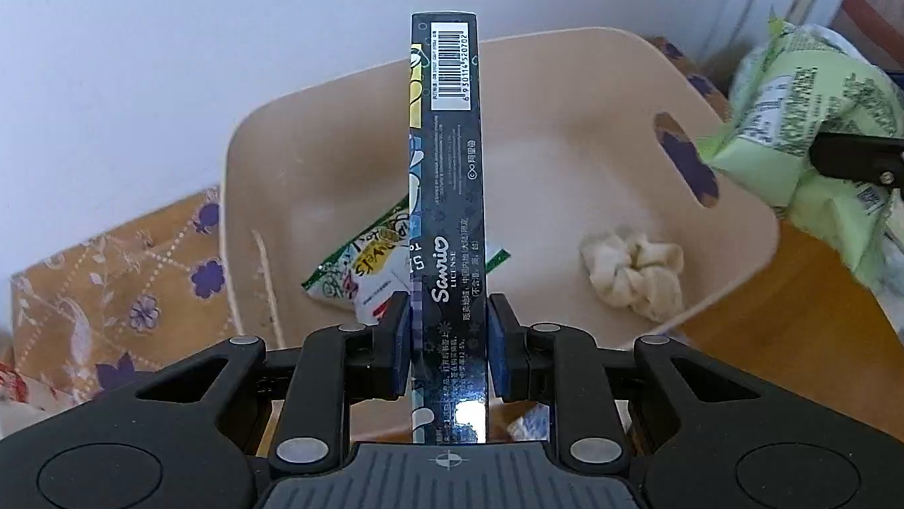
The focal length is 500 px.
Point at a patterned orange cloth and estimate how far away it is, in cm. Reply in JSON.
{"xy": [119, 277], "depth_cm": 34.3}
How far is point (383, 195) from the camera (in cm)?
35.8
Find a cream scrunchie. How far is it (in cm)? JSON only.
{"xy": [635, 277], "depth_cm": 31.1}
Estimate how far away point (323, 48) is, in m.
0.347
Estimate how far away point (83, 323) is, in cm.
32.0
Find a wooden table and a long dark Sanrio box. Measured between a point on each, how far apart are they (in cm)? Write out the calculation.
Wooden table: pixel (839, 351), depth ≈ 28.8 cm
Long dark Sanrio box: pixel (452, 177), depth ≈ 13.2 cm
Difference in the image plane ≈ 32.7 cm
Depth difference = 28.8 - 13.2 = 15.6 cm
Distance = √(difference in the image plane² + depth difference²) = √(32.7² + 15.6²) = 36.2 cm
